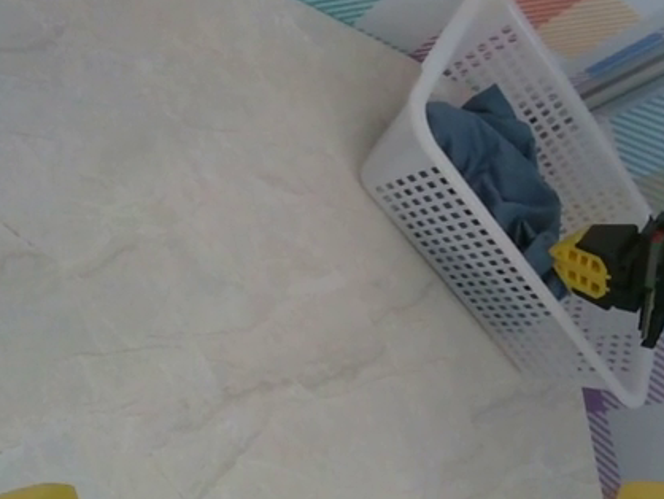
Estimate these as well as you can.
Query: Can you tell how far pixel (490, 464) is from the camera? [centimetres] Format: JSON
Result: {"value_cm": 53.8}
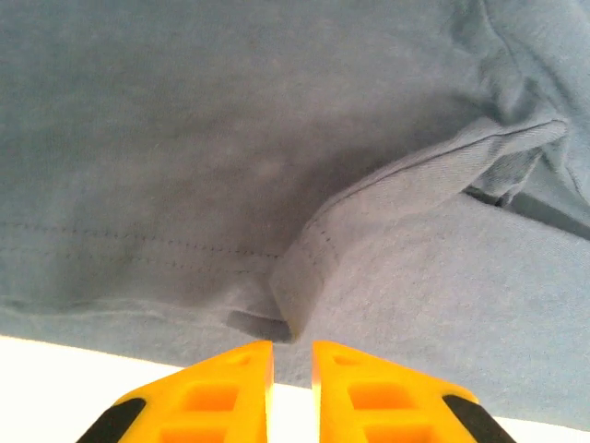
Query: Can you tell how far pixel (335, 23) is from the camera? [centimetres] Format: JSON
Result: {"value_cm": 9.9}
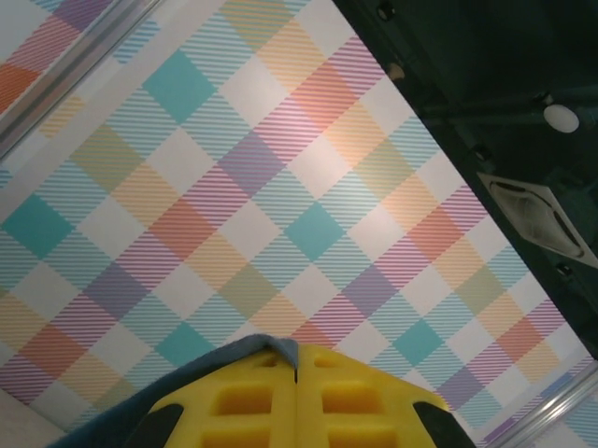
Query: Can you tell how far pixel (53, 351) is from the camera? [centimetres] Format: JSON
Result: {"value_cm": 69.5}
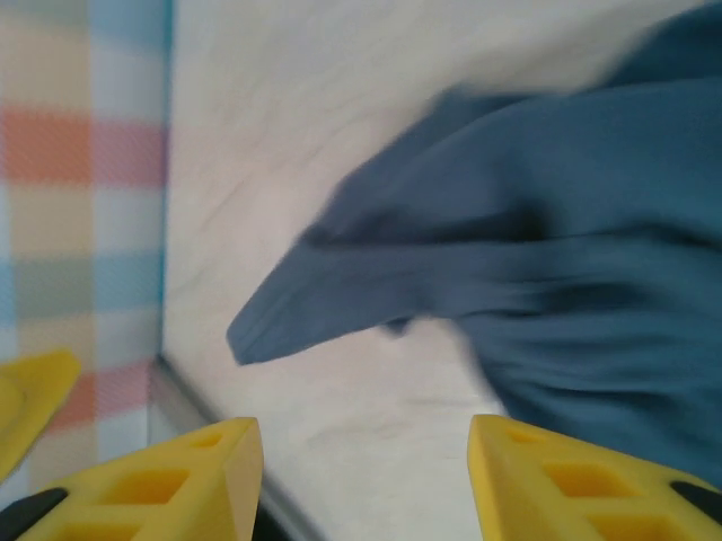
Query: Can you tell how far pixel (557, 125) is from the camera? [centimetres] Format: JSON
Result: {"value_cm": 19.4}
